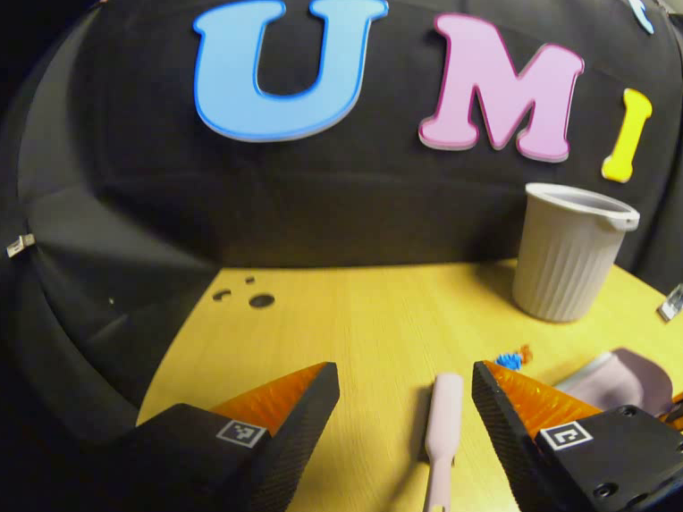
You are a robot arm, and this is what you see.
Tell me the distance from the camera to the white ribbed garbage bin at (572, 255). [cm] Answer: Somewhere near 36.5 cm.
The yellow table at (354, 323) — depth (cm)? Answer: I'd say 49.6 cm.
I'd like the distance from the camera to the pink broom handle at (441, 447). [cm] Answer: Roughly 21.3 cm from the viewpoint.
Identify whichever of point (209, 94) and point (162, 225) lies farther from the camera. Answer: Looks like point (162, 225).
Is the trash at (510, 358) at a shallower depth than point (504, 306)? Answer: yes
